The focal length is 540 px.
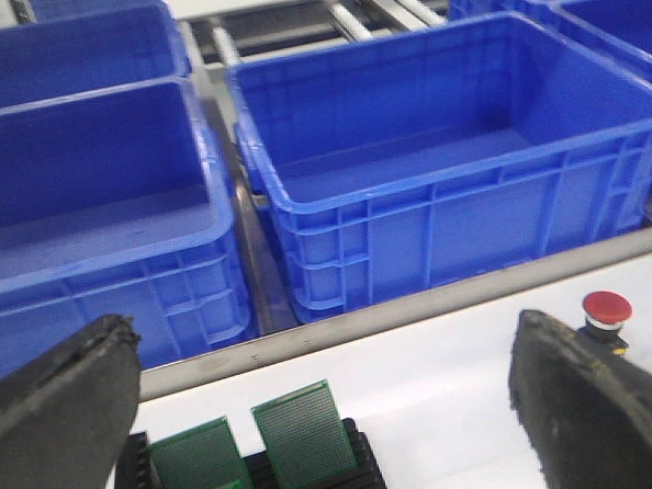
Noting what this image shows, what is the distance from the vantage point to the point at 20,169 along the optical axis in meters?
0.672

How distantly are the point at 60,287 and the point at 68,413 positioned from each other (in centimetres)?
39.0

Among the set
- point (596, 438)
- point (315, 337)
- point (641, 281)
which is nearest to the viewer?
point (596, 438)

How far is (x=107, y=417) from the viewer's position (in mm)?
96

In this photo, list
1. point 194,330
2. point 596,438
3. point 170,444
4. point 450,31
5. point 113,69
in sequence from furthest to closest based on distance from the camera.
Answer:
point 113,69 → point 450,31 → point 194,330 → point 170,444 → point 596,438

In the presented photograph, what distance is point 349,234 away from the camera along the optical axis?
1.630ft

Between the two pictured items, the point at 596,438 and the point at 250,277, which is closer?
the point at 596,438

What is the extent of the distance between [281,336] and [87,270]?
0.655ft

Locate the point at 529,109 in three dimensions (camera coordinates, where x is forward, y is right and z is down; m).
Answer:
(0.766, 0.286, -0.191)

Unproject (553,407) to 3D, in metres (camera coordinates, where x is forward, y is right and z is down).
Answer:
(0.093, 0.038, 0.027)

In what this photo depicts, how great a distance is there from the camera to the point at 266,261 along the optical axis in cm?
62.2

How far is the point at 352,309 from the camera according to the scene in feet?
1.857

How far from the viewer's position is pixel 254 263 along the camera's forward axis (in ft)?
2.039

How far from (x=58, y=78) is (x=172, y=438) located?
71.1 cm

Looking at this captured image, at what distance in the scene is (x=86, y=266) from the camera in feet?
1.402

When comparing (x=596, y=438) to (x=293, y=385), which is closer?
(x=596, y=438)

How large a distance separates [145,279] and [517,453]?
1.123 ft

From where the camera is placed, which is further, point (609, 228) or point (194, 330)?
point (609, 228)

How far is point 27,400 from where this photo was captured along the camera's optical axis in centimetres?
7.9

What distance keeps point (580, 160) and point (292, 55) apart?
0.366 metres

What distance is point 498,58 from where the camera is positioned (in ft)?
2.537

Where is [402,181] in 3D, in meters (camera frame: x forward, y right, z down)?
(0.481, 0.068, -0.056)

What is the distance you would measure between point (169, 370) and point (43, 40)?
61.6 centimetres
